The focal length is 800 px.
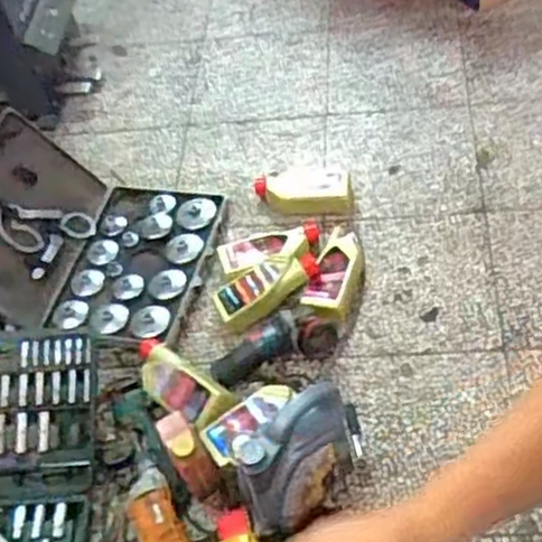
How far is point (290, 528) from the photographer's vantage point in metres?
1.441

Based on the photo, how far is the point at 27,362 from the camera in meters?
1.635

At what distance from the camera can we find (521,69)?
2186 millimetres

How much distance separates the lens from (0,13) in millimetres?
2144

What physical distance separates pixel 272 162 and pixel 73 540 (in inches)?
41.26

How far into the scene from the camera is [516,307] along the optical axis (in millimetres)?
1716

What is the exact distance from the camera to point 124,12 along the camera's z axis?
265.7 centimetres

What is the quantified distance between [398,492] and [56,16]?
5.284ft

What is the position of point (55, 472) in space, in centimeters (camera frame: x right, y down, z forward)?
(-41.7, 39.1, 159.9)

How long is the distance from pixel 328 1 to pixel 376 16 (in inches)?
7.02

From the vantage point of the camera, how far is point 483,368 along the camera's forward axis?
163.6 cm

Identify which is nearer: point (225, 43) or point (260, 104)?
point (260, 104)

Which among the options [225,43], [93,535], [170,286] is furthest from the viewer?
[225,43]

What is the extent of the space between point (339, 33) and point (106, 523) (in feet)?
5.253

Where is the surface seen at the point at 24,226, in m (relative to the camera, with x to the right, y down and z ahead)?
(-0.573, -0.104, 1.923)

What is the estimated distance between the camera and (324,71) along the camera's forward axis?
233.3 cm

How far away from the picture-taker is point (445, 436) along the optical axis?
5.118ft

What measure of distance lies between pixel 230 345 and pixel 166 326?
159 mm

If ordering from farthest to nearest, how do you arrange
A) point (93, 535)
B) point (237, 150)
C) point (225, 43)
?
point (225, 43) → point (237, 150) → point (93, 535)

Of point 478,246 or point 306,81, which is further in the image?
point 306,81

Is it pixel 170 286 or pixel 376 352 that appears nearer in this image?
pixel 376 352

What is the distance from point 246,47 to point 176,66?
0.727ft

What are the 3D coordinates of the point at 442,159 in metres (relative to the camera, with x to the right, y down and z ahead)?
(0.441, -0.286, 2.024)
